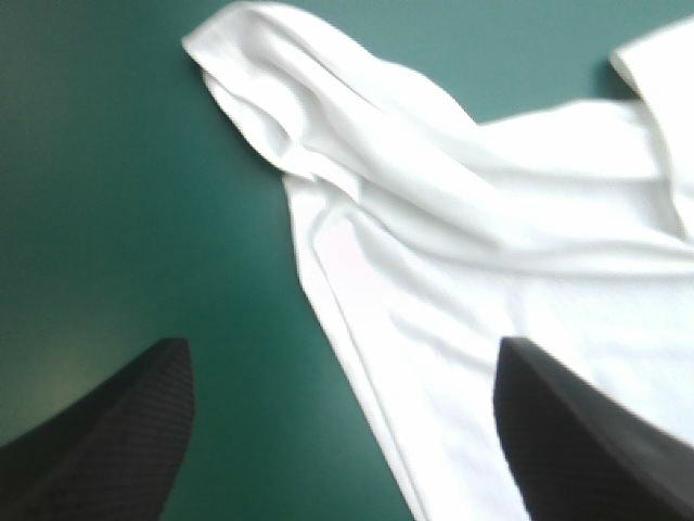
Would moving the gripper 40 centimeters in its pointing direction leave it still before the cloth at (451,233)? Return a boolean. False
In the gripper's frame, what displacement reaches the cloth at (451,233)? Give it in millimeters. 62 millimeters right / 35 millimeters down / 182 millimeters forward.
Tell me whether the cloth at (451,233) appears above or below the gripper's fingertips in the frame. Above.
